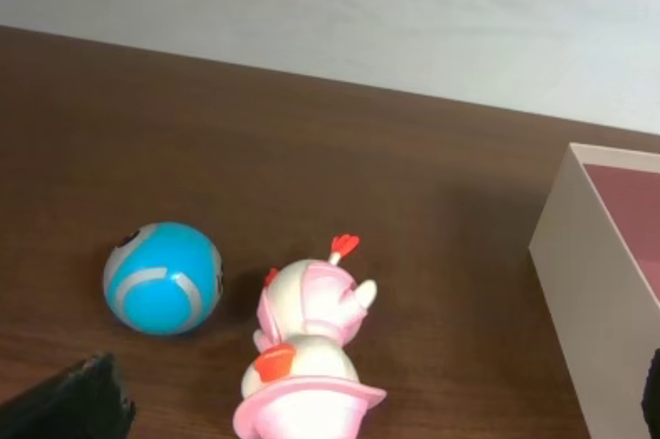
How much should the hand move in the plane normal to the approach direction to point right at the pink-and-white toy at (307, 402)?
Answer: Go 3.5 cm to the left and 10.9 cm down.
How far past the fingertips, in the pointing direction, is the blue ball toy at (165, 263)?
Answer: 15.1 cm or so.
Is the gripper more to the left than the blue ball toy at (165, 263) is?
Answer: no
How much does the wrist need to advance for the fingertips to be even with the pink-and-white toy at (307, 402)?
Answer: That'd be 9.4 cm.
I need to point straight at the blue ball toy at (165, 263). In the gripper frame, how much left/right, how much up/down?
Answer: The sideways and vertical offset from the gripper's axis to the blue ball toy at (165, 263) is 11.1 cm to the left and 7.8 cm down.
